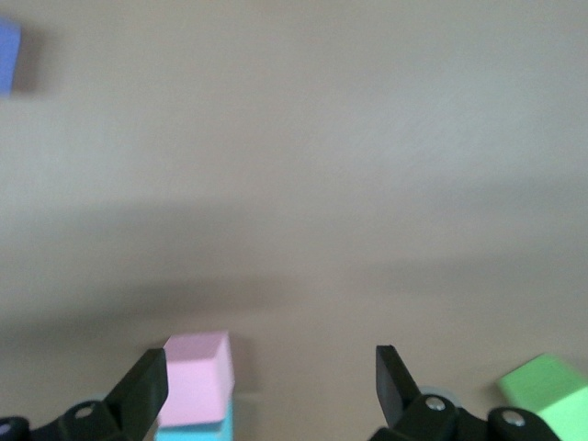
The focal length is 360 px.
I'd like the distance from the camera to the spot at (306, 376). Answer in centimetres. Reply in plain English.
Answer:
The distance between the lens and the spot at (306, 376) is 39.4 centimetres.
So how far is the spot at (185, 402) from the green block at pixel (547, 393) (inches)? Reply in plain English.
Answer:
The segment joining the spot at (185, 402) and the green block at pixel (547, 393) has a length of 14.0 inches.
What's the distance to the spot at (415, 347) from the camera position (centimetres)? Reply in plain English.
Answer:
The range from the camera to the spot at (415, 347) is 39.2 centimetres.
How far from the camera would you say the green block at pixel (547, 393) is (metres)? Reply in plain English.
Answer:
In camera coordinates, the green block at pixel (547, 393) has a depth of 0.354 metres.
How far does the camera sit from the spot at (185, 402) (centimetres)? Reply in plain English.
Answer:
Along the camera's viewing axis, the spot at (185, 402) is 32.4 centimetres out.
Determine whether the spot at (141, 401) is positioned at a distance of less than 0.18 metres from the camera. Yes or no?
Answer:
Yes.
